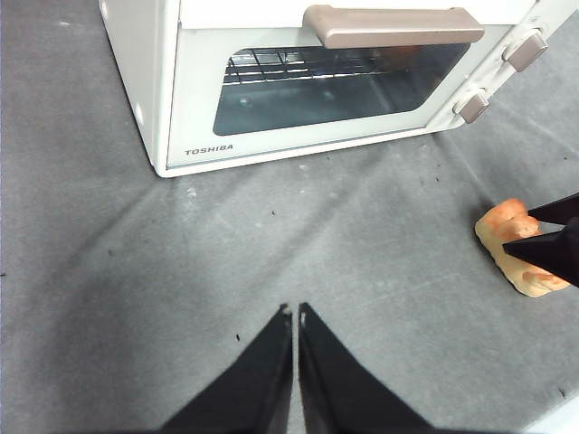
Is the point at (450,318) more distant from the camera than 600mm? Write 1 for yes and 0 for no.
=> 0
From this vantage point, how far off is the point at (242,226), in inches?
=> ~14.8in
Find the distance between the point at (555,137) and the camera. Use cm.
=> ~61.1cm
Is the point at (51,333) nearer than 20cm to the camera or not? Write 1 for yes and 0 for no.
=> 0
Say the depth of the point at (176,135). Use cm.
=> ~30.3cm
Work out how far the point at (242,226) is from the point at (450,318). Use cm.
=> ~21.9cm
